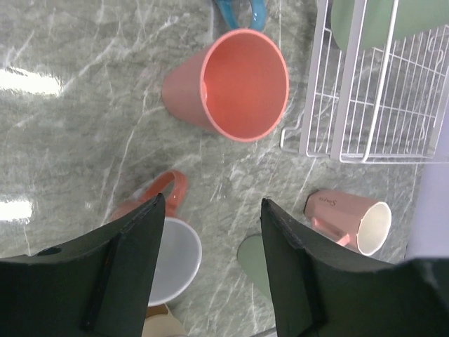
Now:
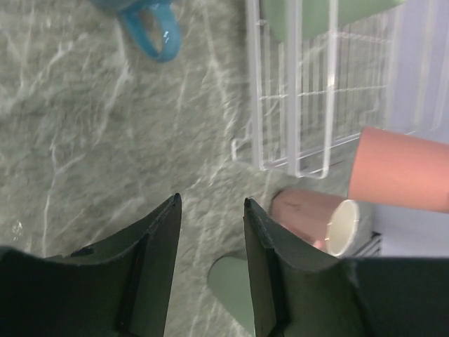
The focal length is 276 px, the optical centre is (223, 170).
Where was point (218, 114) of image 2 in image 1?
hidden
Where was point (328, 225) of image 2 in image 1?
[361, 220]
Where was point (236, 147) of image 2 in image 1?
[285, 136]
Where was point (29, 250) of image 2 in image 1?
[109, 170]
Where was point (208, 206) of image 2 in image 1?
[251, 182]
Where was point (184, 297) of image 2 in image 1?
[214, 260]
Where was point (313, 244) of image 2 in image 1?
[343, 240]
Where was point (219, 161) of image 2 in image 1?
[269, 144]
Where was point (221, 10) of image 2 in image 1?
[293, 17]
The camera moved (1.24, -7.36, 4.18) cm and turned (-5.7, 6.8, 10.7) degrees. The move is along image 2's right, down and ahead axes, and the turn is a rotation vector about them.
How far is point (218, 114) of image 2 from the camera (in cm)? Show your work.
Match in image 1: hidden, so can't triangulate
Depth by eye: about 35.1 cm
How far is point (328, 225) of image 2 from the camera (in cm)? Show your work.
Match in image 1: (361, 220)
Lens distortion: small
With the camera's turn undone = (361, 220) rotated by (5.7, -6.8, -10.7) degrees = (325, 169)
Shift in y = 169 - 225 = -56 px
Pixels from centre = 169 - 170 = -1 px
Depth = (focal length * move down - pixels from centre * move ahead) / shift = (276 * (-7.36) - (-1) * 4.18) / (-56) = (-2031.36 - (-4.18)) / (-56) = -2027.18 / (-56) = 36.2 cm
